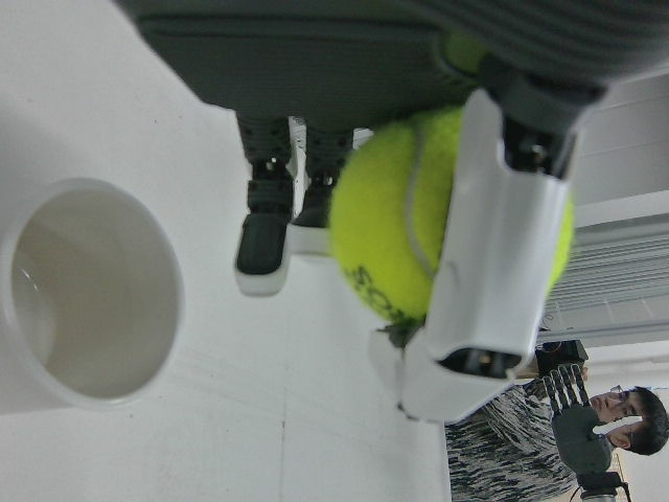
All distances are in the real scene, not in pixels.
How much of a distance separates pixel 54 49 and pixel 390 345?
0.310 metres

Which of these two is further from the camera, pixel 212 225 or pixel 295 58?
pixel 212 225

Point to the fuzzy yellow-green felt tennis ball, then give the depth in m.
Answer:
(418, 219), 0.102 m

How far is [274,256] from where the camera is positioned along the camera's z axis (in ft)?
0.625

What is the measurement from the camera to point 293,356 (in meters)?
0.571

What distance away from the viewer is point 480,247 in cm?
8.8

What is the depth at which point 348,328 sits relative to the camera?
78.4 cm

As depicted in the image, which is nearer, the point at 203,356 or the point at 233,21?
the point at 233,21

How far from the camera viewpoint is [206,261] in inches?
16.97

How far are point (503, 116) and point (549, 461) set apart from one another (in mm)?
1768

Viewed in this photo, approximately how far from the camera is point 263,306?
51.9cm

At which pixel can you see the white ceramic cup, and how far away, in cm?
[89, 297], 26.2 cm

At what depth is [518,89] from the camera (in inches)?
3.08

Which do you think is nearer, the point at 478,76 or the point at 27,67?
the point at 478,76

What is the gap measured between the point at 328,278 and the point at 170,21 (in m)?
0.647

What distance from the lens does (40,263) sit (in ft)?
0.857

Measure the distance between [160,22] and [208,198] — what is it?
36.9cm

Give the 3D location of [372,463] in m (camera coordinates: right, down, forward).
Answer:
(0.060, 0.353, 0.793)

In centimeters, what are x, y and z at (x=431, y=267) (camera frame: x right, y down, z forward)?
(2.0, 0.4, 10.3)
